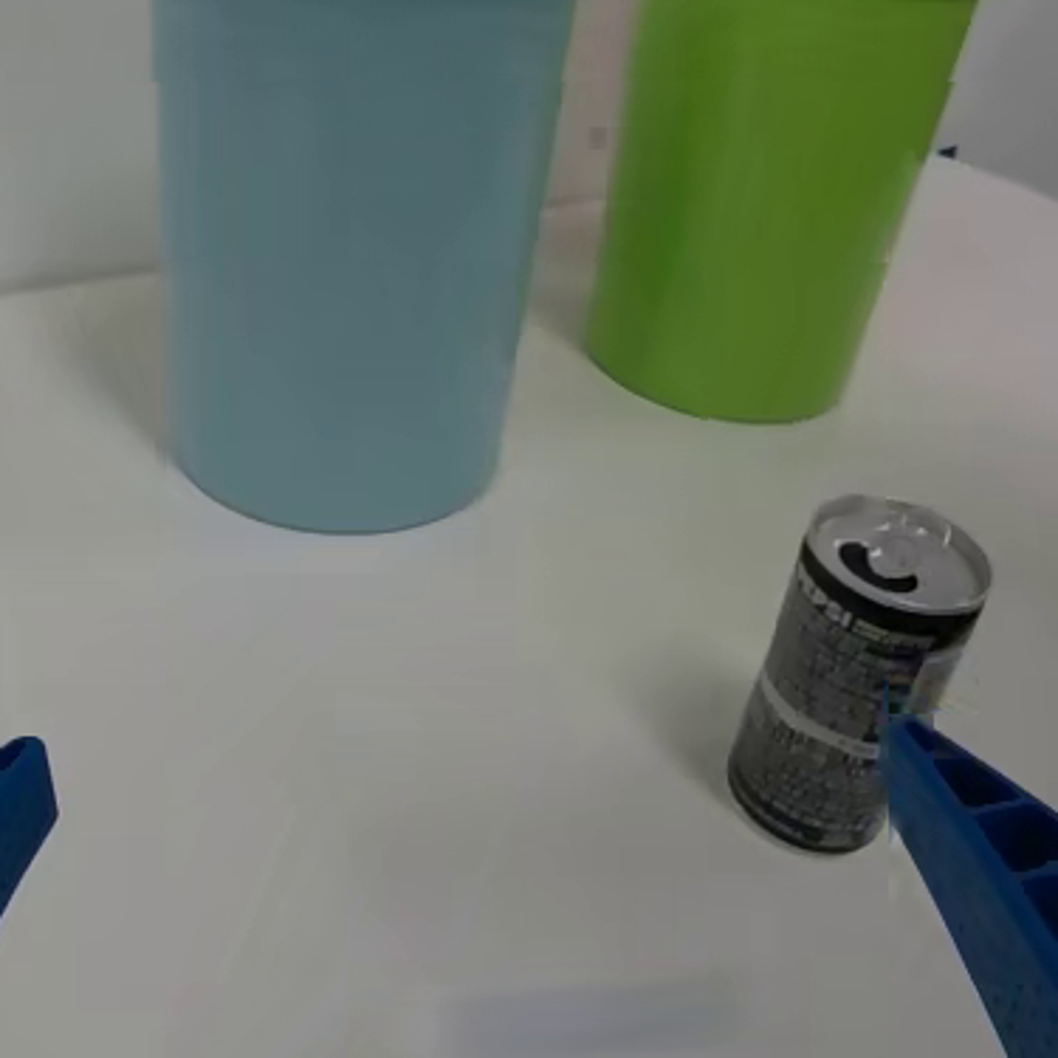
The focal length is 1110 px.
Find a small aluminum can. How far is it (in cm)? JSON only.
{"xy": [853, 672], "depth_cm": 31.1}
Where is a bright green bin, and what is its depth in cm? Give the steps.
Location: (771, 167)
Edges: (618, 132), (915, 184)
Size in pixels = sqrt((915 - 618)**2 + (184 - 132)**2) = 302 px
Actual size ~ 14.7 cm
Distance from the camera = focal length * actual size / size in pixels = 1110 * 14.7 / 302 = 54.0 cm
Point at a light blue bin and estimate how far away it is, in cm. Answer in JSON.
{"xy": [356, 207], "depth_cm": 38.3}
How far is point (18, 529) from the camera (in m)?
0.45
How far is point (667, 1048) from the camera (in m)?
0.29
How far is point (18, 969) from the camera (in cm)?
29.0
